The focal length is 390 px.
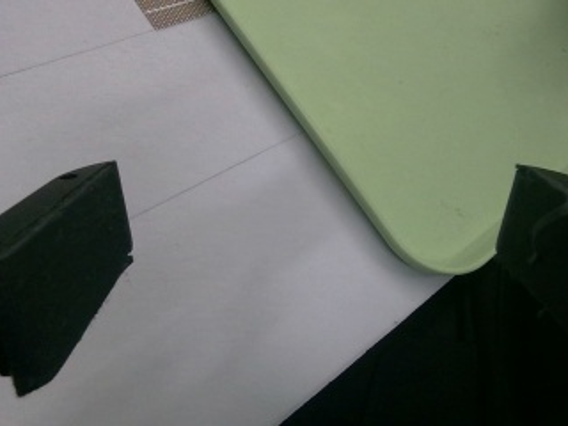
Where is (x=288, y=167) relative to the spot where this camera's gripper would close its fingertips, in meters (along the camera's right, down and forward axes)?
(-0.004, -0.019, 0.091)

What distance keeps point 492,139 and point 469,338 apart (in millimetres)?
122

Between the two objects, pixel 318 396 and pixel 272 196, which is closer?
pixel 318 396

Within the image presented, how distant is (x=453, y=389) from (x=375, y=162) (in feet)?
0.38

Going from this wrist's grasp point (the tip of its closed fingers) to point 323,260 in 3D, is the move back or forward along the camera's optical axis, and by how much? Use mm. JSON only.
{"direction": "forward", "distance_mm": 76}

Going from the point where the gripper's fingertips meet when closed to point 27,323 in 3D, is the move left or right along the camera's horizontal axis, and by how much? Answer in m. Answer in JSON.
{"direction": "left", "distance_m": 0.046}

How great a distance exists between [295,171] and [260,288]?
0.06 metres

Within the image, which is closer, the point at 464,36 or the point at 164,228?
the point at 164,228

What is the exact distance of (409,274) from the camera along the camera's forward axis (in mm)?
191

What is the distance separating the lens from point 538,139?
9.57 inches

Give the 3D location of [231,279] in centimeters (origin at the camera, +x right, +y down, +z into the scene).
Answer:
(-2.3, 2.9, 17.0)

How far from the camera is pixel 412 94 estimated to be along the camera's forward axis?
23.2 centimetres

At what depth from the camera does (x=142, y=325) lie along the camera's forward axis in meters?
0.15

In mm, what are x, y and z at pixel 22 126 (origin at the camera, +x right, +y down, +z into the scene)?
(-118, -39, 173)

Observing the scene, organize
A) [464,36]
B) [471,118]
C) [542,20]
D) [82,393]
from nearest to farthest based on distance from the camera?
1. [82,393]
2. [471,118]
3. [464,36]
4. [542,20]

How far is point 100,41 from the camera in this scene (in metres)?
0.20

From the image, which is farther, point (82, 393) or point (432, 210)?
point (432, 210)

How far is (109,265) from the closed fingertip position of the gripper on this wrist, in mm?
52

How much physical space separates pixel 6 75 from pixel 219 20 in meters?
0.11

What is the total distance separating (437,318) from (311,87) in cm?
13.9

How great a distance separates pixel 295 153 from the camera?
20.3 cm

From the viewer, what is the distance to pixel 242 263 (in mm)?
174

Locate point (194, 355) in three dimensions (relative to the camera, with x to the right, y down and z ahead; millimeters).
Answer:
(-36, 58, 155)

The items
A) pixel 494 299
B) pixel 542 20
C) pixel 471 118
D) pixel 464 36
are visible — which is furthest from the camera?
pixel 542 20

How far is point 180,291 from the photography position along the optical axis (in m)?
0.16

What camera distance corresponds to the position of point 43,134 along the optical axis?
0.573 ft

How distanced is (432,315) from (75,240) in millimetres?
166
